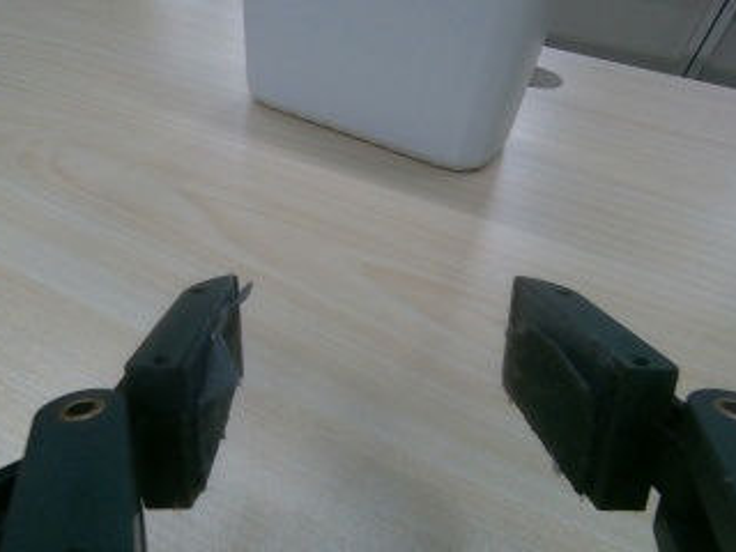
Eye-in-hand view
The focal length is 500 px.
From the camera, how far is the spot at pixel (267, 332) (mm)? Roughly 160mm.
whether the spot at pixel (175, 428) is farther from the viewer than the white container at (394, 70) No
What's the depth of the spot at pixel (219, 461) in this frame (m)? Roughly 0.126m from the viewpoint.
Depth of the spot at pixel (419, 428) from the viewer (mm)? 142mm, roughly.
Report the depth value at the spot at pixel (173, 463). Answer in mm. Looks like 68mm.
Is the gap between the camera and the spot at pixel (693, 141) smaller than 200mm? No
